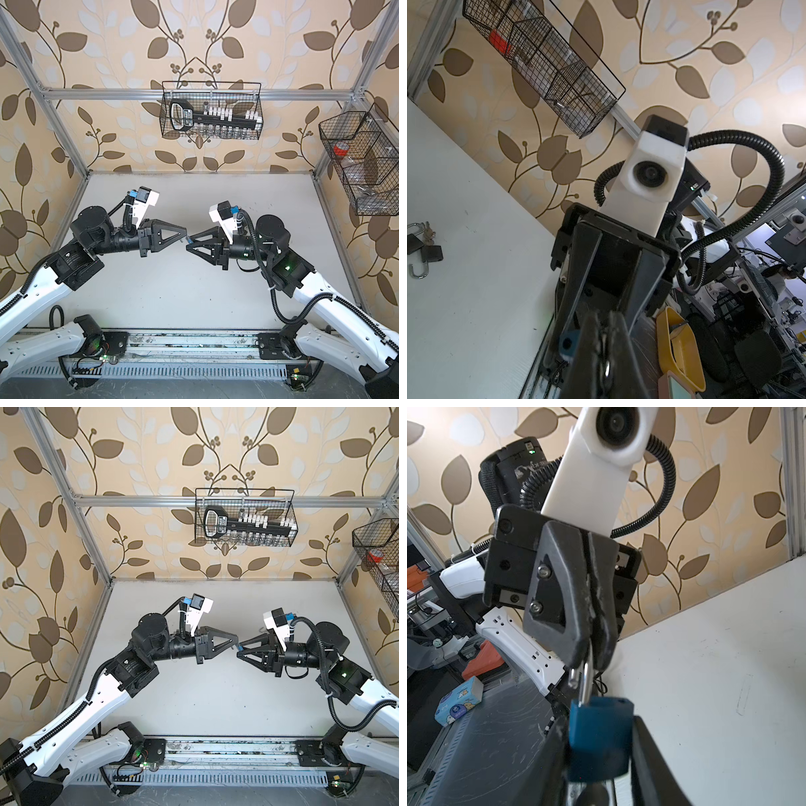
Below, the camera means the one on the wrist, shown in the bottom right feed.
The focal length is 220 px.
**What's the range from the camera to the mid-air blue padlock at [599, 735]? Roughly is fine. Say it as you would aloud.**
eight centimetres

